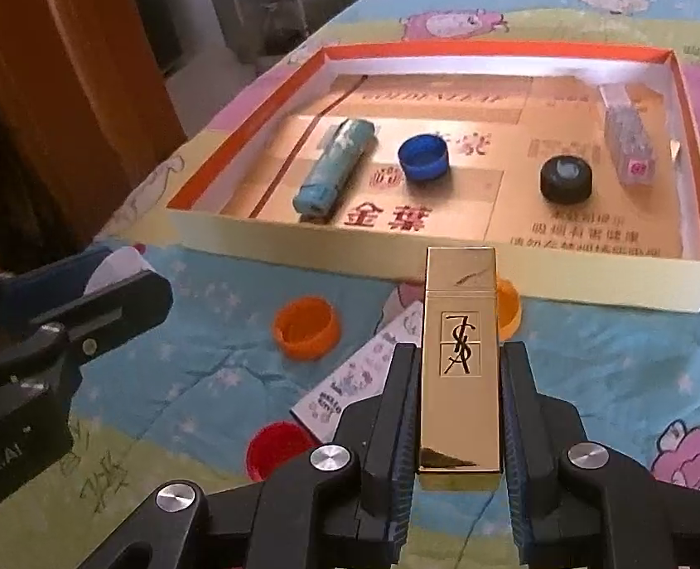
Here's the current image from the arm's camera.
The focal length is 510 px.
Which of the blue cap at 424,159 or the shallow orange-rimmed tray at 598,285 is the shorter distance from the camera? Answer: The shallow orange-rimmed tray.
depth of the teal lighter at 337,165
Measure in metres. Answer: 0.31 metres.
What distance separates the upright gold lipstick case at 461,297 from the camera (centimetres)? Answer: 12 centimetres.
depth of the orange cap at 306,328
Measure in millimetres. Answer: 246 millimetres.
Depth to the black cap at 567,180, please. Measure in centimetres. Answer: 25 centimetres.
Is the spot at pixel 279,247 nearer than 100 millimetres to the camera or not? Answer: No.
